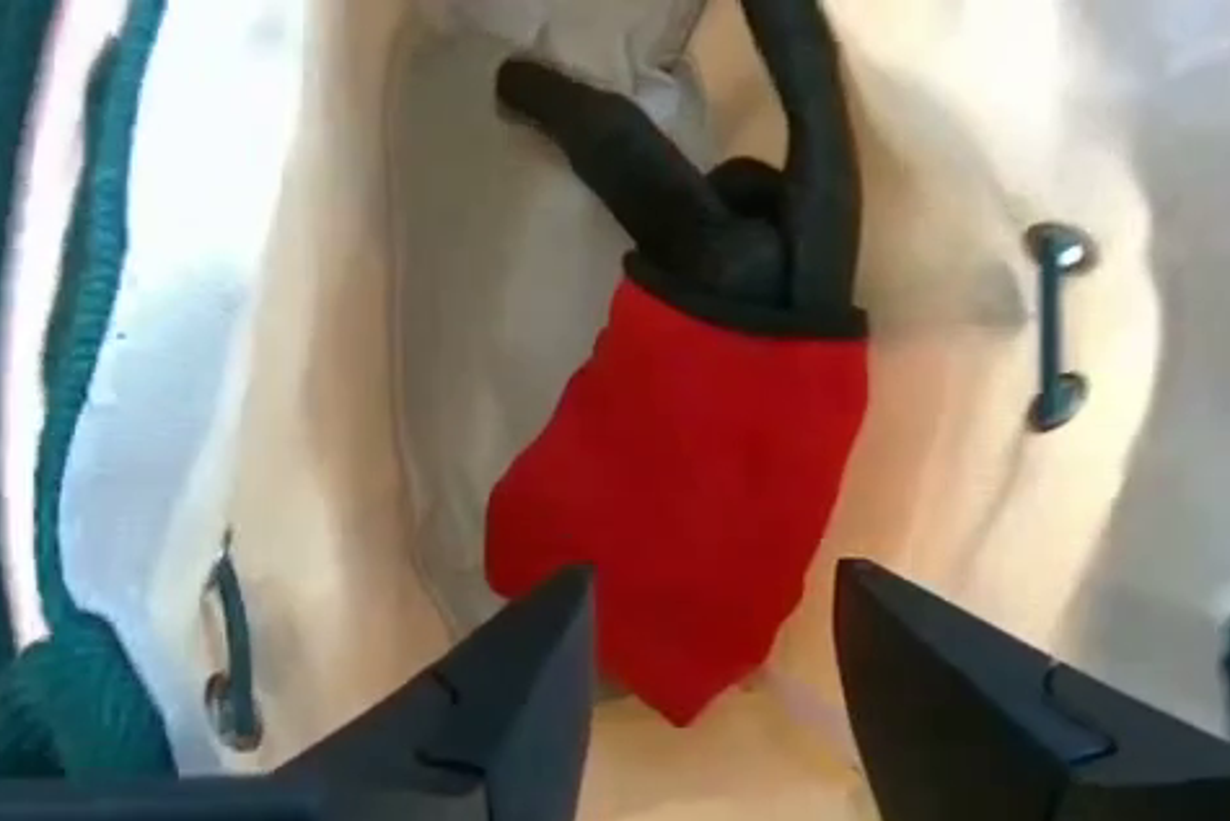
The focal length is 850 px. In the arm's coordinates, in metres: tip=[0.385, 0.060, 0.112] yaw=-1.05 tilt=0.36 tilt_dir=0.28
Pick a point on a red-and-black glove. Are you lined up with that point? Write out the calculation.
Red-and-black glove: pixel (669, 488)
Going straight down, the gripper lands at: (683, 559)
Offset right in the picture ~ -0.003 m
Offset up in the picture ~ 0.013 m
Picture right, in the arm's axes = (cos(yaw), sin(yaw)) = (cos(-1.05), sin(-1.05)) = (0.498, -0.867)
Picture up, in the arm's axes = (-sin(yaw), cos(yaw)) = (0.867, 0.498)
Move = offset right * picture right + offset up * picture up = -0.003 * (0.498, -0.867) + 0.013 * (0.867, 0.498) = (0.010, 0.009) m
New position = tip + move = (0.385, 0.060) + (0.010, 0.009) = (0.395, 0.069) m
Length of the move = sqrt(0.010**2 + 0.009**2) = 0.013 m
Lined up (within 0.02 m)? 0.013 < 0.02, so yes
